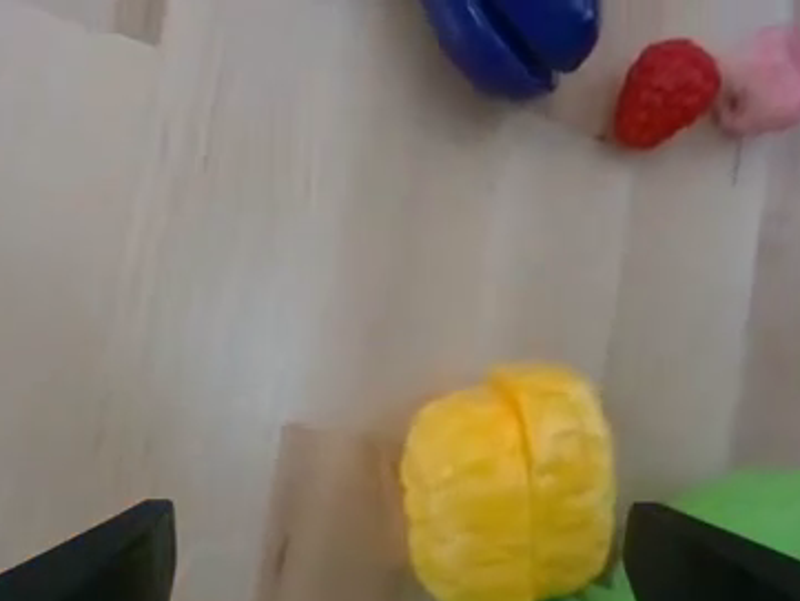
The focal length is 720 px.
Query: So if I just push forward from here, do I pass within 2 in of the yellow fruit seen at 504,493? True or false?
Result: true
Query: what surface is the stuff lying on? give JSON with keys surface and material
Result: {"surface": "flat tabletop or floor", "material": "light wood or wood-look"}
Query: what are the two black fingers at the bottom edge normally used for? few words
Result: gripping and holding objects
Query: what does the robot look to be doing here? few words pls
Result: probably picking up the yellow toy
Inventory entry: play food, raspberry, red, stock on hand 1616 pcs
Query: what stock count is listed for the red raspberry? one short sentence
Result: The listed stock is 1616 pcs.
